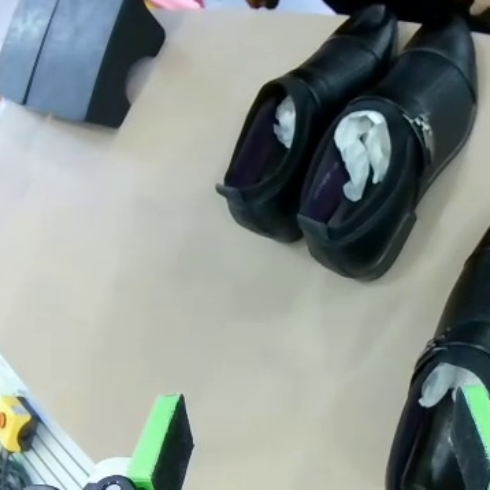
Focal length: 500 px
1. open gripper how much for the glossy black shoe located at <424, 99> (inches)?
3.5
